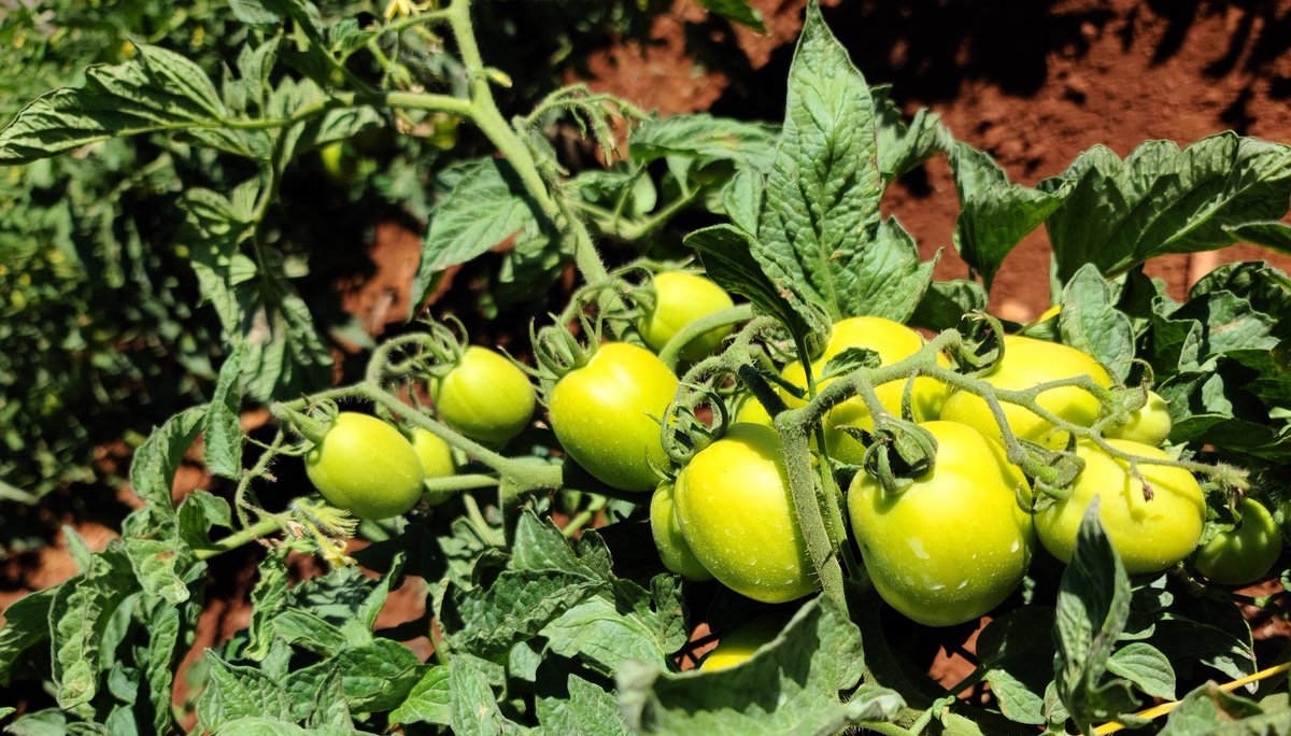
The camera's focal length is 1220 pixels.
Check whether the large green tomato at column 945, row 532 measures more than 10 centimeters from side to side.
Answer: no
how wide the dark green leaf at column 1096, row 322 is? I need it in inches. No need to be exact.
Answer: Looks like 1 inch.
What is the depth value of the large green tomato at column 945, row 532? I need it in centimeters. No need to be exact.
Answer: Around 35 centimeters.
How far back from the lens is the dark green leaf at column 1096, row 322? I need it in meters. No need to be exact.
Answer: I'd say 0.43 meters.
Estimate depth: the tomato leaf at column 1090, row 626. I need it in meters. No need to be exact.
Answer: The tomato leaf at column 1090, row 626 sits about 0.33 meters away.
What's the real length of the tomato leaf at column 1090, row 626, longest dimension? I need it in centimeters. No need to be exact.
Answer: Roughly 6 centimeters at its longest.
